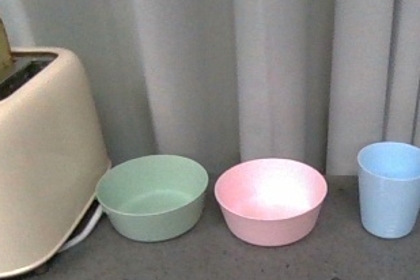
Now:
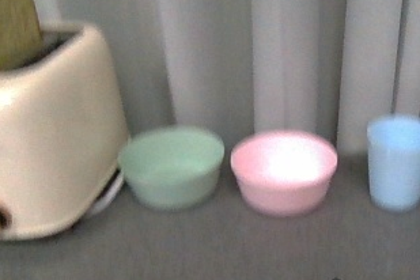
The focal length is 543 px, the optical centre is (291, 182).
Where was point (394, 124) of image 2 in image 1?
[386, 150]
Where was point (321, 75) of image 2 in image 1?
[309, 95]
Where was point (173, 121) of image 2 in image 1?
[155, 146]
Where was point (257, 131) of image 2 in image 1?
[243, 156]
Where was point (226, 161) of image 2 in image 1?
[210, 189]
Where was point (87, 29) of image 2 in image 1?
[62, 54]
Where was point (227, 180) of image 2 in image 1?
[212, 209]
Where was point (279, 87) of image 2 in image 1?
[265, 109]
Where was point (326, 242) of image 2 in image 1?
[316, 276]
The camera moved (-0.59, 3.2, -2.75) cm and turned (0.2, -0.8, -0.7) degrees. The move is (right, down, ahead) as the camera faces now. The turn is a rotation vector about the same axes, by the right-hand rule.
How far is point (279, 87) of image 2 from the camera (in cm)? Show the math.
Match in image 1: (265, 109)
Lens distortion: small
Corrected for the turn = (265, 109) rotated by (-0.2, 0.8, 0.7) degrees = (273, 111)
Parallax in y = 111 - 87 = 24 px
Pixels from centre = 111 - 182 = -71 px
Depth = (focal length * move down - pixels from centre * move ahead) / parallax = (543 * 3.2 - (-71) * (-2.75)) / 24 = (1737.6 - 195.25) / 24 = 1542.35 / 24 = 64.3 cm
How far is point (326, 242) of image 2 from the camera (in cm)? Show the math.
Match in image 1: (316, 276)
Lens distortion: small
Corrected for the turn = (316, 276) rotated by (-0.2, 0.8, 0.7) degrees = (322, 278)
Parallax in y = 278 - 242 = 36 px
Pixels from centre = 278 - 182 = 96 px
Depth = (focal length * move down - pixels from centre * move ahead) / parallax = (543 * 3.2 - 96 * (-2.75)) / 36 = (1737.6 - (-264)) / 36 = 2001.6 / 36 = 55.6 cm
